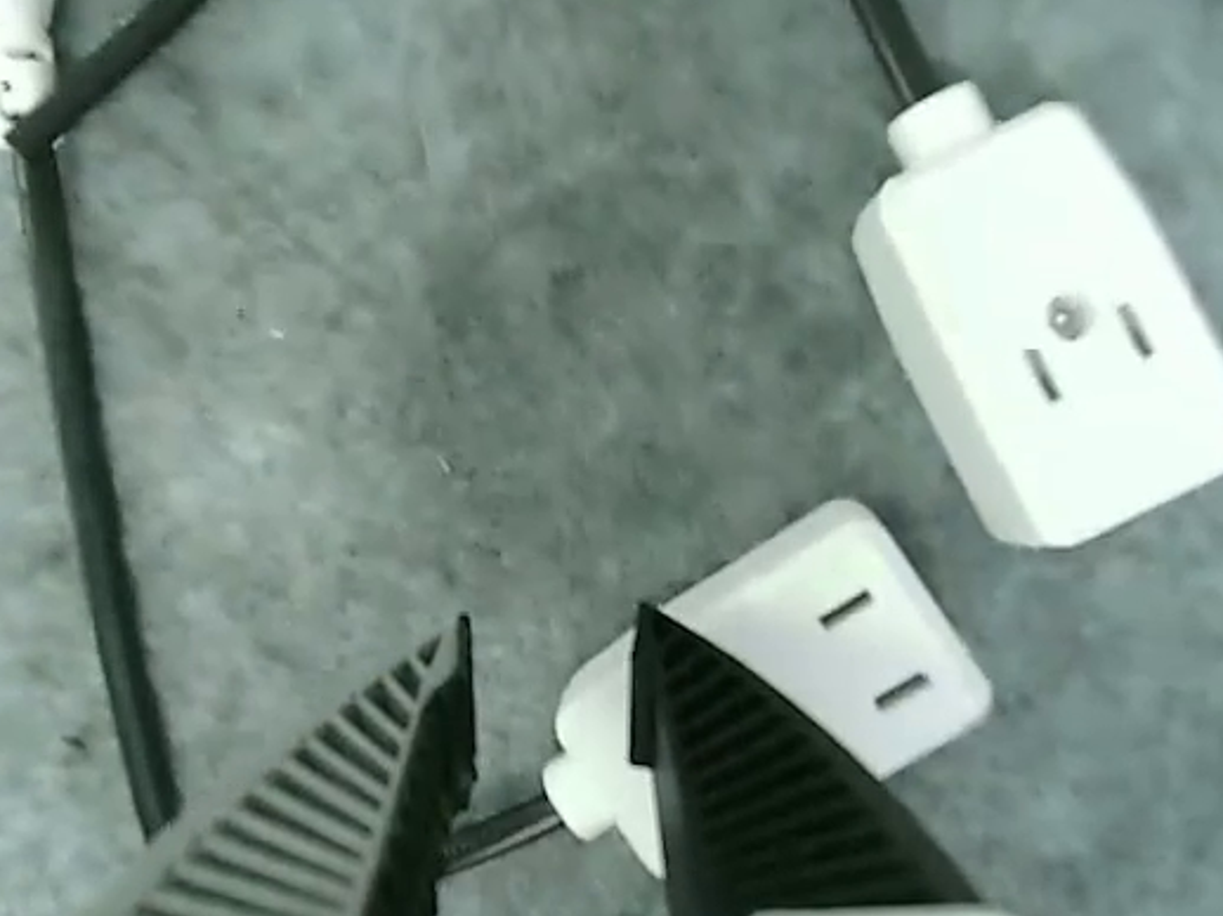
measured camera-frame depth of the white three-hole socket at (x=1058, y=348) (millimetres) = 127
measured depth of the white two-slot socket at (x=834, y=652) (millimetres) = 129
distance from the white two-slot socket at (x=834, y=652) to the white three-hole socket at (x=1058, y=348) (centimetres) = 5
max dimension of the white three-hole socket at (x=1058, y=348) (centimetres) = 6
